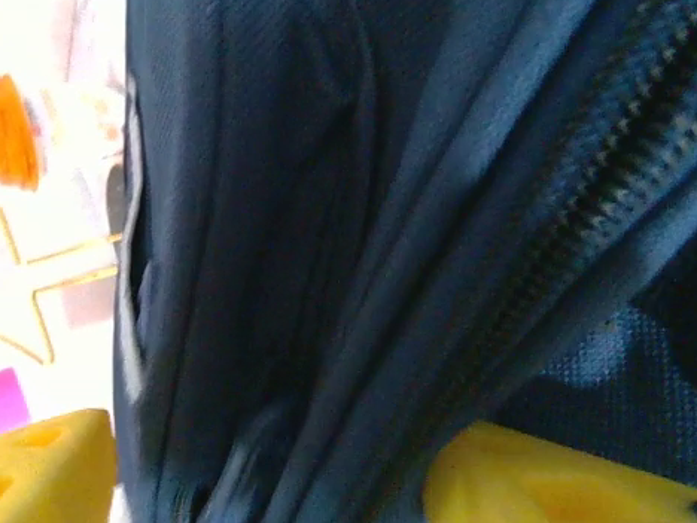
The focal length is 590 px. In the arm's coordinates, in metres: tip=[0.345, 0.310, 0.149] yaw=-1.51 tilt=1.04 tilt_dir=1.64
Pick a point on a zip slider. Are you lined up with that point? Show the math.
Zip slider: at (221, 522)
Where the gripper would land if it went straight down: (268, 444)
Error right in the image ≈ 0.003 m
Error up in the image ≈ -0.008 m
Image right, in the arm's axes = (cos(yaw), sin(yaw)) = (cos(-1.51), sin(-1.51)) = (0.061, -0.998)
Image up, in the arm's axes = (-sin(yaw), cos(yaw)) = (0.998, 0.061)
Move = error right * image right + error up * image up = 0.003 * (0.061, -0.998) + (-0.008) * (0.998, 0.061) = (-0.008, -0.003) m
Target = tip + move = (0.345, 0.310) + (-0.008, -0.003) = (0.337, 0.307) m
Distance to move = sqrt((-0.008)^2 + (-0.003)^2) = 0.009 m
Lined up (within 0.02 m)? 0.009 < 0.02, so yes
